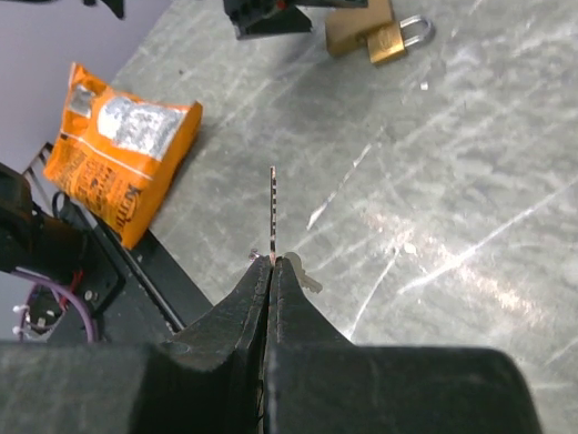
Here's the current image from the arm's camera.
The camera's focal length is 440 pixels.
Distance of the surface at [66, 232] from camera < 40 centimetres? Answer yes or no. no
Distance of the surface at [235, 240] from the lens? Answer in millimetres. Depth: 401 millimetres.
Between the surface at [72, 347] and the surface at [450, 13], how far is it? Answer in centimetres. That's roughly 42.1 centimetres.
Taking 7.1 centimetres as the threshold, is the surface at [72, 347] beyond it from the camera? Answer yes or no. no
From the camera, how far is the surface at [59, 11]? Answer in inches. Estimated at 25.2 inches.
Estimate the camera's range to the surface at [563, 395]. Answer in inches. Around 8.9 inches.
